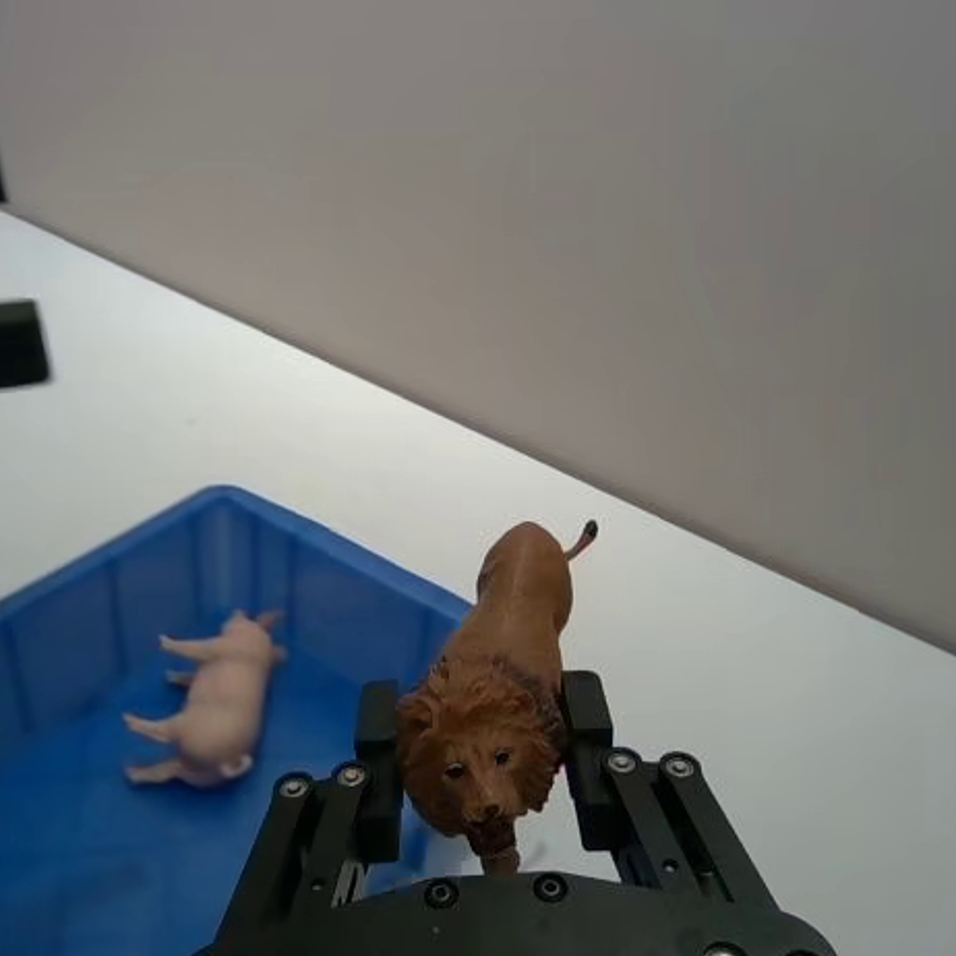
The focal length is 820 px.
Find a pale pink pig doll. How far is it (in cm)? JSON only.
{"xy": [216, 729], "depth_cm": 31.9}
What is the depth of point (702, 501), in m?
0.530
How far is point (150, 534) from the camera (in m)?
0.348
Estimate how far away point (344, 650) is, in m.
0.378
